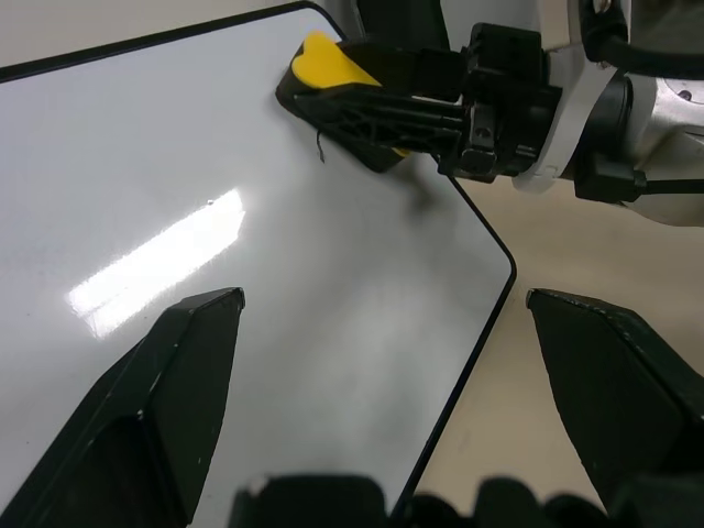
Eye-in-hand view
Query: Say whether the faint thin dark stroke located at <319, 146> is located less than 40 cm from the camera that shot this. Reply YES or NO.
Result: YES
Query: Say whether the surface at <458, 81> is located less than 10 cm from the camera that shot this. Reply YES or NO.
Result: NO
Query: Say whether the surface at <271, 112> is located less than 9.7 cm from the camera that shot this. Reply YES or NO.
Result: NO
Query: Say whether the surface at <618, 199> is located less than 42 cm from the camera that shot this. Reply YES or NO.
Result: YES
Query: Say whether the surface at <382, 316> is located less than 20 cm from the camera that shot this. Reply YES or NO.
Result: NO
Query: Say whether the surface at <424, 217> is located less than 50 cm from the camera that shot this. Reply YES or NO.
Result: YES
